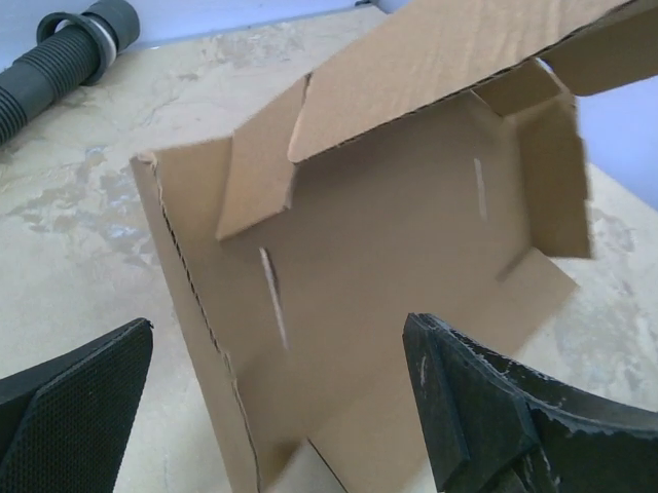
camera range to the surface at (554, 455)	6 cm
the surface at (548, 130) behind the surface at (246, 317) (depth)	18 cm
the surface at (270, 427) depth from viewpoint	25 cm
nearer the camera, the surface at (305, 28) or the surface at (553, 306)	the surface at (553, 306)
lens-to-surface at (490, 194) distance	40 cm
